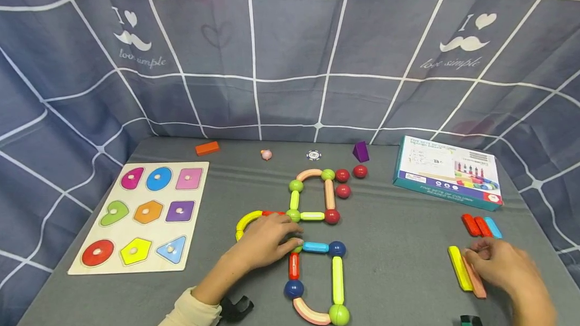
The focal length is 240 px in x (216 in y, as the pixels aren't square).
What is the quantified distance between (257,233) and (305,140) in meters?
0.367

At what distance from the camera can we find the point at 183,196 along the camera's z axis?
0.582 m

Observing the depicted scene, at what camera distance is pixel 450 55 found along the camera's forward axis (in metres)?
0.472

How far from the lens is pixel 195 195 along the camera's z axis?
0.583 meters

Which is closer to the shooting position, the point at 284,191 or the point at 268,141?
the point at 284,191

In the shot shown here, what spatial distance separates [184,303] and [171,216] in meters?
0.236

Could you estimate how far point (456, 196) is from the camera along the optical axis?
0.562 meters

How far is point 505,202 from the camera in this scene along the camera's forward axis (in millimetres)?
577

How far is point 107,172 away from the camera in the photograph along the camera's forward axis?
2.005 feet

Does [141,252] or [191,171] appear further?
[191,171]

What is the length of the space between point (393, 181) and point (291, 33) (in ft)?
1.424

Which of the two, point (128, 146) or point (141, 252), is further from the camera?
point (128, 146)

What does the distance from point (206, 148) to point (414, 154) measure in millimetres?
553

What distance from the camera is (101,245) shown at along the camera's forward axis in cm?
50.4

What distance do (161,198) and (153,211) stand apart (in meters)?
0.039

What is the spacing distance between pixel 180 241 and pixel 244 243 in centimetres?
18.6

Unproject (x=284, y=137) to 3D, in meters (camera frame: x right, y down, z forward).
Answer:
(-0.016, -0.081, 0.709)

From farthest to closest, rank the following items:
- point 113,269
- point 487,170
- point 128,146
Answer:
point 128,146 → point 487,170 → point 113,269

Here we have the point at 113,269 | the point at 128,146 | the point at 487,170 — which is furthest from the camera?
the point at 128,146

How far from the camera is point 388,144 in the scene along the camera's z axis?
2.307 ft

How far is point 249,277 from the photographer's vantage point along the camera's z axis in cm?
46.7

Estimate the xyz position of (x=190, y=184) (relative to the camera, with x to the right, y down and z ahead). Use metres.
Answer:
(-0.243, 0.059, 0.602)

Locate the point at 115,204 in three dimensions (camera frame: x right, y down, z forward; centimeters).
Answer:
(-40.7, 10.7, 57.0)
